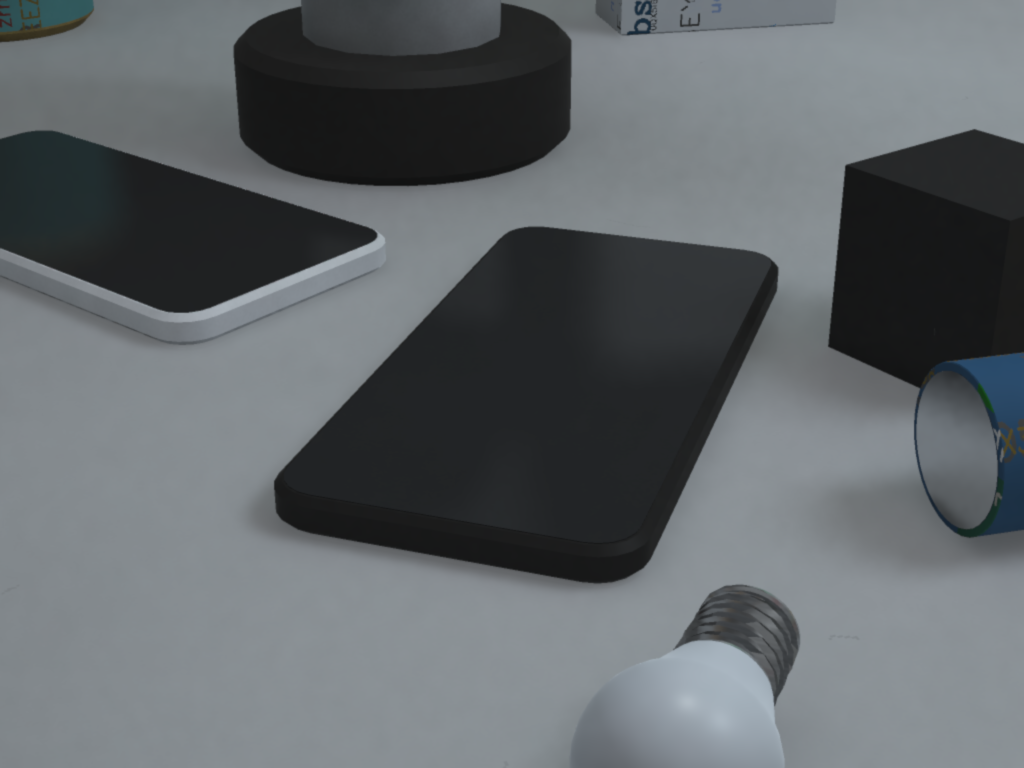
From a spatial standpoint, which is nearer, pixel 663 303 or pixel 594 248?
pixel 663 303

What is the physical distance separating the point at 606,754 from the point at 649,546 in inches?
3.25

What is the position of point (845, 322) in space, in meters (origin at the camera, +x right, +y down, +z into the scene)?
(0.077, -0.014, 0.371)

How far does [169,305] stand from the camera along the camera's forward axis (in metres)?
0.38

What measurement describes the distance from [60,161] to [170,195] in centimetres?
4.9

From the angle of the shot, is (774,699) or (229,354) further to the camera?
(229,354)

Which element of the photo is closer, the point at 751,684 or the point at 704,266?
the point at 751,684

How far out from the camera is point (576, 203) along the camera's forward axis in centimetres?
46.8

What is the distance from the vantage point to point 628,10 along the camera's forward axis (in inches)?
25.28

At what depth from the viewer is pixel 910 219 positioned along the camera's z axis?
1.139 ft

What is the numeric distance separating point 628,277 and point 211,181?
136mm

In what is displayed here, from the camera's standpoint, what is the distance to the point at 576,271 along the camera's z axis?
399 mm

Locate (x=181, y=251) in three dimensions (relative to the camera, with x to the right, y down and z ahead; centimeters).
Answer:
(-8.5, -3.4, 41.1)

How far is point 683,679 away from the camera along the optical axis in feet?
0.70

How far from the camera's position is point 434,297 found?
1.328ft

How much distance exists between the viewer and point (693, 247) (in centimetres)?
41.3

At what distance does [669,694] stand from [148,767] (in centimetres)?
8.4
